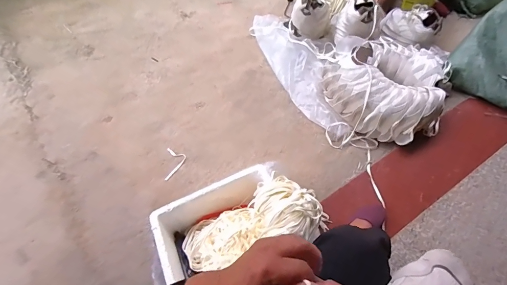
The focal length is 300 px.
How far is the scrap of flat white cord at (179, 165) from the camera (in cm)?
107.9
